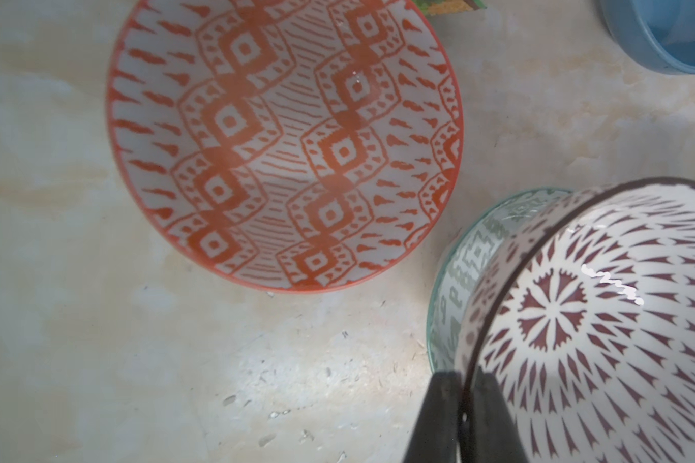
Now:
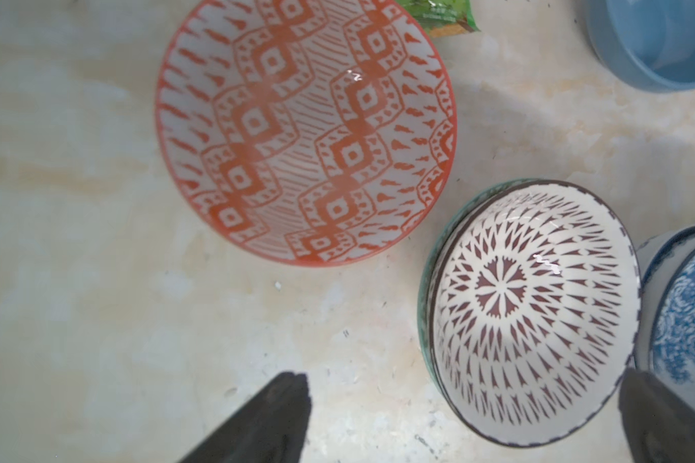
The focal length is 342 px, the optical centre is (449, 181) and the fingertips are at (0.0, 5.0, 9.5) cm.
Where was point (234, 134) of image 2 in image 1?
[207, 138]
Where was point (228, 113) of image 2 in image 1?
[197, 115]
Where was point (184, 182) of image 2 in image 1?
[155, 212]
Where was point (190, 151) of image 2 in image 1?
[157, 171]
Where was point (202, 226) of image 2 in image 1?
[181, 255]
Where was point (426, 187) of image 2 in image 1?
[430, 197]
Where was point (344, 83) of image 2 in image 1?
[331, 70]
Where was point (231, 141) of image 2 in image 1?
[205, 147]
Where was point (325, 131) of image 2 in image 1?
[311, 126]
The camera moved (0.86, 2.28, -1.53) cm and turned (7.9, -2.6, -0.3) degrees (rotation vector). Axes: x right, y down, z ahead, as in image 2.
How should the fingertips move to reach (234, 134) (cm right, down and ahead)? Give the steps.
Same point in image 1: (207, 138)
Lens distortion: small
Corrected for the turn = (207, 138) rotated by (-7.9, 2.6, 0.3) degrees = (231, 185)
Shift in y = 185 - 134 = 51 px
Pixels from centre = 185 - 181 = 4 px
Depth = (focal length * move down - pixels from centre * move ahead) / shift = (342 * 2.28 - 4 * (-1.53)) / 51 = (779.76 - (-6.12)) / 51 = 785.88 / 51 = 15.4 cm
Right of the camera = (x - centre x) * depth / focal length = (234 - 449) * 15.4 / 342 = -9.7 cm
Down from the camera = (y - centre y) * depth / focal length = (134 - 181) * 15.4 / 342 = -2.1 cm
From the fingertips = (right, down, depth) - fingertips = (-9.7, -2.1, 15.4) - (0.0, 5.0, 9.5) = (-9.7, -7.1, 5.9) cm
If I closed now, would that point be between the fingertips? no
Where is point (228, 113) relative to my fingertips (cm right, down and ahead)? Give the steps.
Same point in image 1: (197, 115)
Lens distortion: small
Corrected for the turn = (197, 115) rotated by (-7.9, 2.6, 0.3) degrees = (224, 163)
Shift in y = 163 - 113 = 50 px
Pixels from centre = 163 - 181 = -18 px
Depth = (focal length * move down - pixels from centre * move ahead) / shift = (342 * 2.28 - (-18) * (-1.53)) / 50 = (779.76 - 27.54) / 50 = 752.22 / 50 = 15.0 cm
Right of the camera: about -9.7 cm
Down from the camera: about -2.8 cm
From the fingertips = (right, down, depth) - fingertips = (-9.7, -2.8, 15.0) - (0.0, 5.0, 9.5) = (-9.7, -7.8, 5.5) cm
If I closed now, would that point be between the fingertips? no
